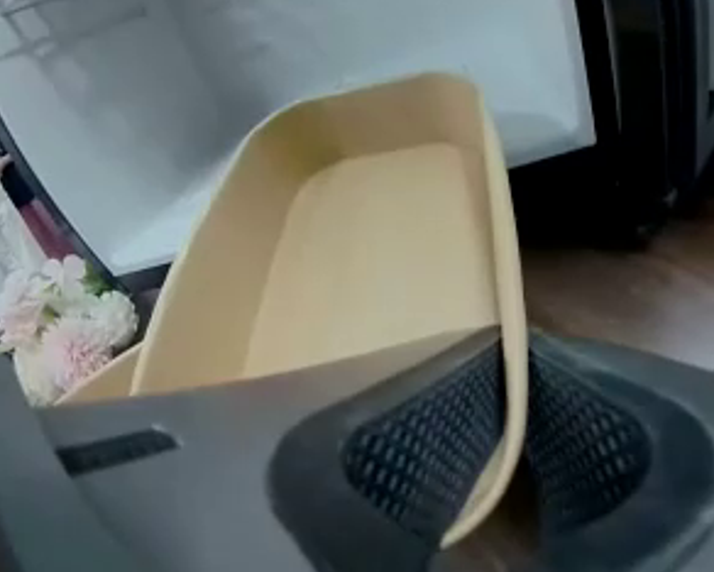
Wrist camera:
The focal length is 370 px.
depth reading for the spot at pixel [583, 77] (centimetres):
12.8
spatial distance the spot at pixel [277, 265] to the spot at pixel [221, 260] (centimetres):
2.4
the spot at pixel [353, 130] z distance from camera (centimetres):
16.9
